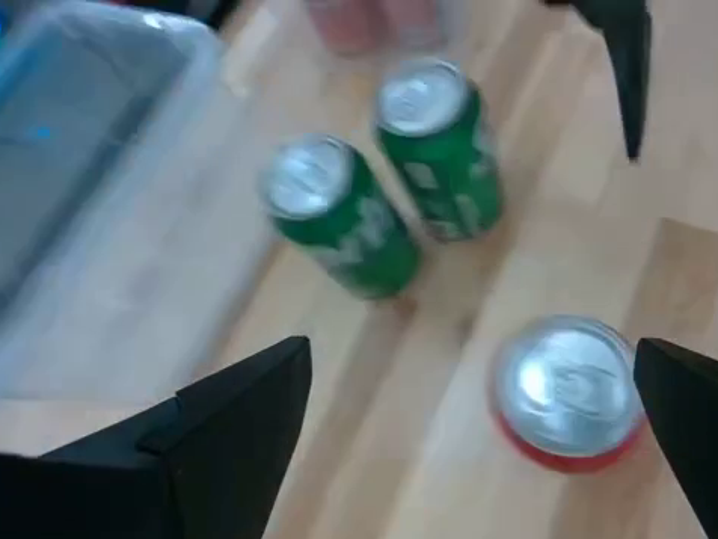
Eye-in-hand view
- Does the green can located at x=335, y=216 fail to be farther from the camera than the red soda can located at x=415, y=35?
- Yes.
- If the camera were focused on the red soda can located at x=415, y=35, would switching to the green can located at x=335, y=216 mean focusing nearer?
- Yes.
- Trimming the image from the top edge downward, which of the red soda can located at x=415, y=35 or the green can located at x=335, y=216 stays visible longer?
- The green can.
